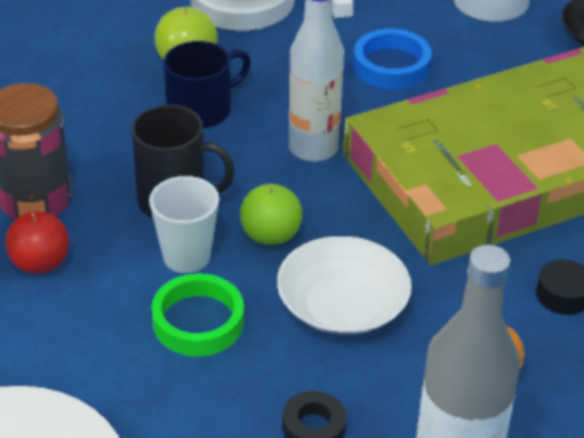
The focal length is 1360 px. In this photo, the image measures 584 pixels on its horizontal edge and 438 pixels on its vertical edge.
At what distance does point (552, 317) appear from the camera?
144.5cm

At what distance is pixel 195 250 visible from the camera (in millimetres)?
1453

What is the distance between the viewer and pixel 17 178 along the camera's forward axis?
1482 mm

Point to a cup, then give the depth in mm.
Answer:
(184, 237), 1433 mm

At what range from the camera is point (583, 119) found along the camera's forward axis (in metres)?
1.594

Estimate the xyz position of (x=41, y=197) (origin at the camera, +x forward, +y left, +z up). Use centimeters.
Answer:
(150.5, 27.9, 2.4)

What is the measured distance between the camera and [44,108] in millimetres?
1459

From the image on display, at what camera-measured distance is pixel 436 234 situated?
1.465 meters

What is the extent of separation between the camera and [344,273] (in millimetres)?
1476

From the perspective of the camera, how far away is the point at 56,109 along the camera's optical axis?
57.66 inches
